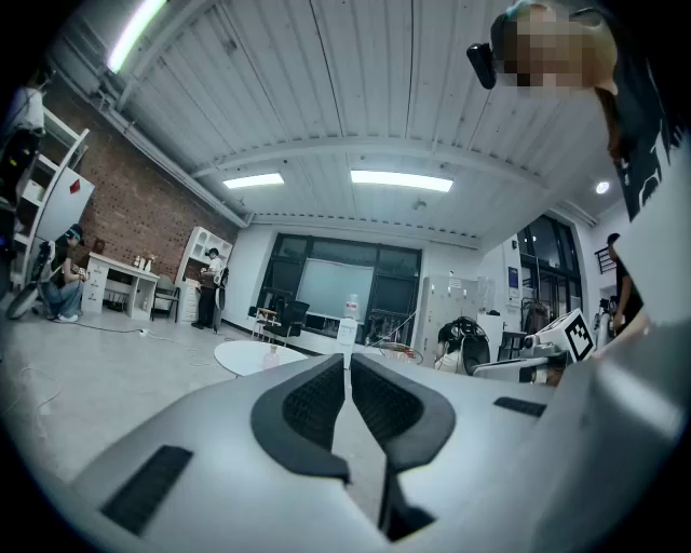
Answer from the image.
Distance of the pink container at (x=270, y=360) from the lens (meters)? -> 0.61 metres
The spot at pixel (x=306, y=319) or the spot at pixel (x=444, y=212), which one's closer? -> the spot at pixel (x=444, y=212)
Is the separation between the spot at pixel (x=296, y=227) and the camera under 1.9 metres? (yes/no) -> no
What's the z-distance of the spot at pixel (x=466, y=291) from the camera (meters)? -> 2.28 metres
Guess how far the spot at pixel (x=203, y=220) is from the lens. Report lengths in meters. -> 2.76 metres
Camera-to-spot at pixel (x=422, y=151) range (meters)? -> 1.35 metres
